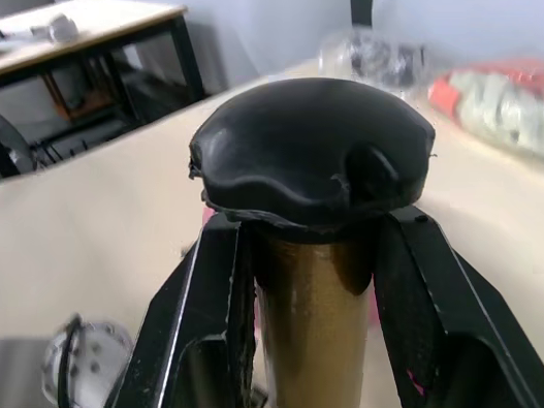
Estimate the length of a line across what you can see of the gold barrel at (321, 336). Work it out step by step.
Real span ≈ 2.5 cm
Endpoints: (262, 336), (365, 336)
Span in the image = 365 - 262 = 103 px
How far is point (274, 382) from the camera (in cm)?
11.0
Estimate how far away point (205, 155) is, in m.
0.072
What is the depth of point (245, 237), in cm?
7.8
